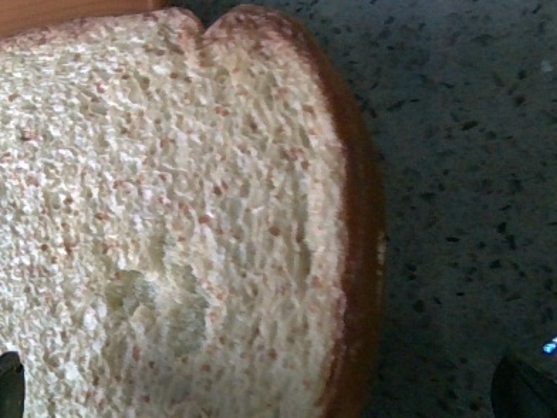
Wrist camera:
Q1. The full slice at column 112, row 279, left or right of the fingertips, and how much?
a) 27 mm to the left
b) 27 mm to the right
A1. a)

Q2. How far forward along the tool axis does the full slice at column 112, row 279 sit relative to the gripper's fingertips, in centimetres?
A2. 1.6 cm

